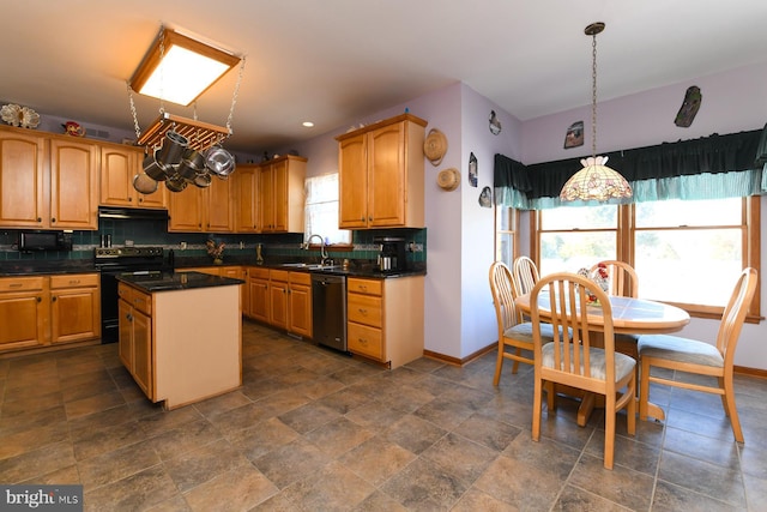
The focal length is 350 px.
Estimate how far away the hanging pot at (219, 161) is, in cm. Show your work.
Edges: (204, 161), (235, 161)
Real span ~ 23.3 cm
Span in the image = 235 - 204 = 31 px
Depth = focal length * real span / span in the image = 350 * 23.3 / 31 = 263.1 cm
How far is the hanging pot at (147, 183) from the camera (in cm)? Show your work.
Edges: (132, 184), (158, 184)
Real span ~ 23.1 cm
Span in the image = 158 - 132 = 26 px
Depth = focal length * real span / span in the image = 350 * 23.1 / 26 = 311.0 cm
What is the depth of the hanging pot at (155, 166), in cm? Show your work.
Edges: (144, 155), (165, 180)
Real span ~ 24.3 cm
Span in the image = sqrt((165 - 144)**2 + (180 - 155)**2) = 33 px
Depth = focal length * real span / span in the image = 350 * 24.3 / 33 = 257.7 cm
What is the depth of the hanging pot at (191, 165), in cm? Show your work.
Edges: (199, 152), (186, 180)
Real span ~ 22.0 cm
Span in the image = sqrt((199 - 186)**2 + (180 - 152)**2) = 31 px
Depth = focal length * real span / span in the image = 350 * 22.0 / 31 = 248.4 cm
